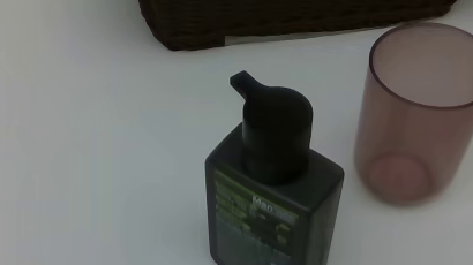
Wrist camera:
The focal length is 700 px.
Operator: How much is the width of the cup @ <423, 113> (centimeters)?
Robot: 6.5 cm
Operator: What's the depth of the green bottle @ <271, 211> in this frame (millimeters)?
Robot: 332 mm
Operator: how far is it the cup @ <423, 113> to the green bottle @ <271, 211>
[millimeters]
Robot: 99 mm
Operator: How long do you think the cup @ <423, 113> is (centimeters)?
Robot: 11.1 cm
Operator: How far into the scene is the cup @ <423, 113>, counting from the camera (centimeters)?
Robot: 36.2 cm
